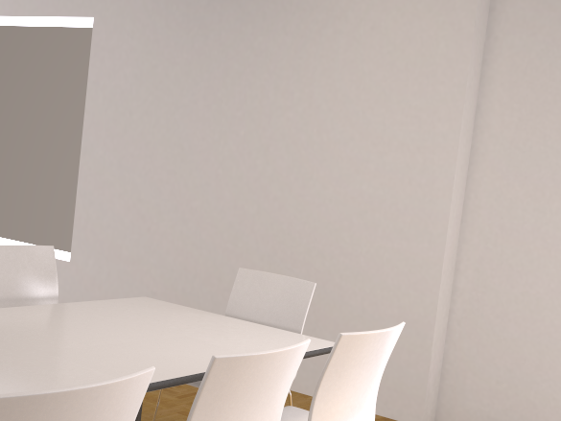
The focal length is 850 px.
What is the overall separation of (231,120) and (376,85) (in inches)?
45.9

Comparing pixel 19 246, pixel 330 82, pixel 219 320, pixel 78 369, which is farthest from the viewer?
pixel 330 82

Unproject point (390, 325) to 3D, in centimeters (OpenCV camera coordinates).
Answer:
(69, 72, 523)

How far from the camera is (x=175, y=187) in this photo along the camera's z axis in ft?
20.7

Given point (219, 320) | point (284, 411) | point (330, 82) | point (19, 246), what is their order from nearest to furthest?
point (284, 411) → point (219, 320) → point (19, 246) → point (330, 82)

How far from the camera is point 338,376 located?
295 cm

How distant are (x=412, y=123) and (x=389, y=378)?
159 centimetres

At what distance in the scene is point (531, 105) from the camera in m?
4.93

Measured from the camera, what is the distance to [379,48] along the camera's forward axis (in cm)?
534

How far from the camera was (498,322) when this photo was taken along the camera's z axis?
5.01 metres

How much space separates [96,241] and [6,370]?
4.08m

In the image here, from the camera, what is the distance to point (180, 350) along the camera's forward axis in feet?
10.7

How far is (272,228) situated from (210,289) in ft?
2.27

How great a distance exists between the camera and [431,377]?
5104 mm

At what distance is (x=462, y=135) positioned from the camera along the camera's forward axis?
5032 mm

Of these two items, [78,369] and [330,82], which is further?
[330,82]

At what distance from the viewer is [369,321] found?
17.5 feet

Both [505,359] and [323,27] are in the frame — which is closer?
[505,359]

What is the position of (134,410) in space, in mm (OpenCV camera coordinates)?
(-363, 501, 2142)

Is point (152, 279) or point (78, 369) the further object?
point (152, 279)

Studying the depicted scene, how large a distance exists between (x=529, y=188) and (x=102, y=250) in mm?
3394

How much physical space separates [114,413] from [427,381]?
3328 millimetres

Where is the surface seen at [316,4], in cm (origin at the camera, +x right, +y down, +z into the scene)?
(24, -135, 562)
